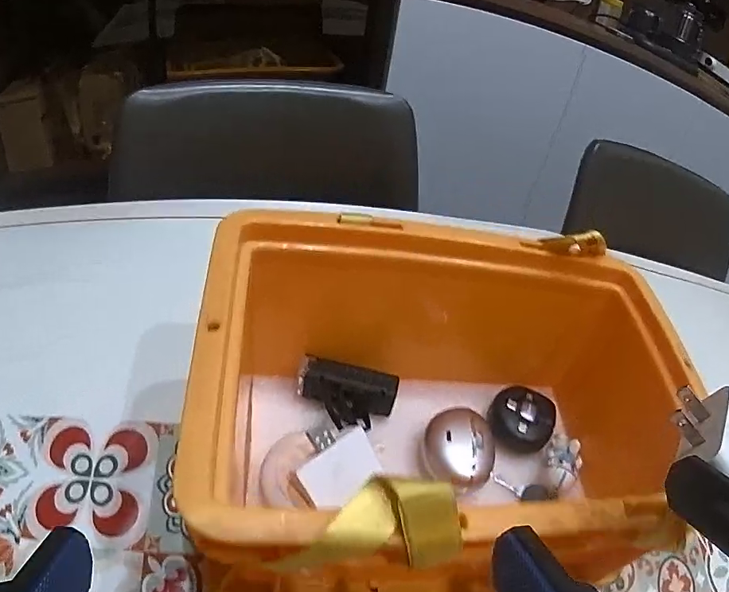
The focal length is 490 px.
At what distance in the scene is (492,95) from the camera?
886 mm

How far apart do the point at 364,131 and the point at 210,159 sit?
0.618 feet

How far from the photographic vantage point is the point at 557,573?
83mm

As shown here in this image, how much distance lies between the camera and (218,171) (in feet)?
1.846

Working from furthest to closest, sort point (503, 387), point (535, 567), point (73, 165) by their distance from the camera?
point (73, 165), point (503, 387), point (535, 567)

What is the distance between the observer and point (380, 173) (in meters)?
0.611

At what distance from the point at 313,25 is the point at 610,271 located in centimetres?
111.9

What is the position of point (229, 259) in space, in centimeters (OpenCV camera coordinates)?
(-6.9, -2.0, 24.7)

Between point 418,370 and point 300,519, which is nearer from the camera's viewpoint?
point 300,519

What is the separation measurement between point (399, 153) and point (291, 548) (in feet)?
1.755

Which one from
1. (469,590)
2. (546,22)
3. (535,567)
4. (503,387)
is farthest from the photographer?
(546,22)

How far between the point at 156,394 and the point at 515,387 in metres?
0.276

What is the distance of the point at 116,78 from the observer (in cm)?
88.5

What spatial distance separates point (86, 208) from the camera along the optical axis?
50.5 centimetres

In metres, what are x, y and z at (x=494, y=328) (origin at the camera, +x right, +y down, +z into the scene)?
(0.094, 0.021, 0.345)

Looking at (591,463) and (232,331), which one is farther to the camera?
(591,463)

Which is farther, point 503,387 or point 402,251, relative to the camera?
point 503,387

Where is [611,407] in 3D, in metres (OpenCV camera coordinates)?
(0.183, 0.072, 0.319)

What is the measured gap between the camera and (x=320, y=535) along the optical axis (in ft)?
0.490

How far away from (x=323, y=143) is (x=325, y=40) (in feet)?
2.499

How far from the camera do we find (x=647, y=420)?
279mm

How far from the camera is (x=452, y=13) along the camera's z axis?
76.1 centimetres

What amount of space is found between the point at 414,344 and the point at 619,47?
0.911 meters
